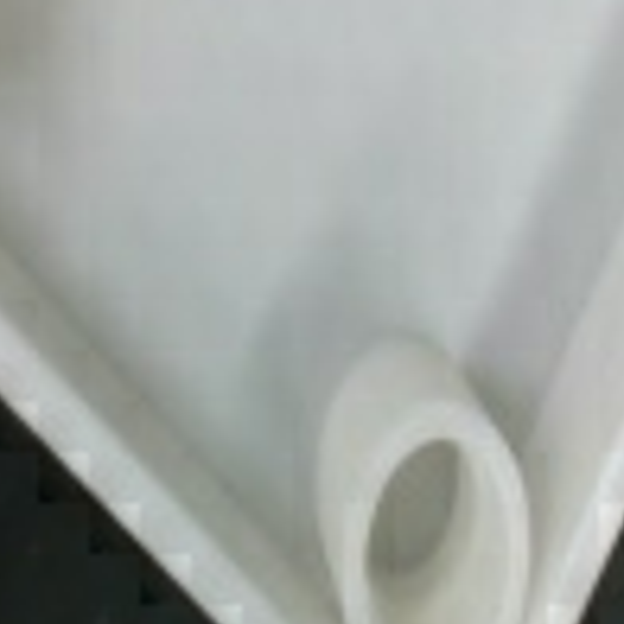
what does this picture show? it's a blurry close-up of a pale, smooth piece with raised edges and a hollow, round tube-like part near the bottom, with dark areas in the lower corners.
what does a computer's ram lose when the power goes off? the data stored in it
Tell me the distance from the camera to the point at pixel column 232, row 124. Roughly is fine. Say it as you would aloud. eighteen centimetres
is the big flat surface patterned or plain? plain, with soft shadows
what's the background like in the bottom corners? very dark, almost black
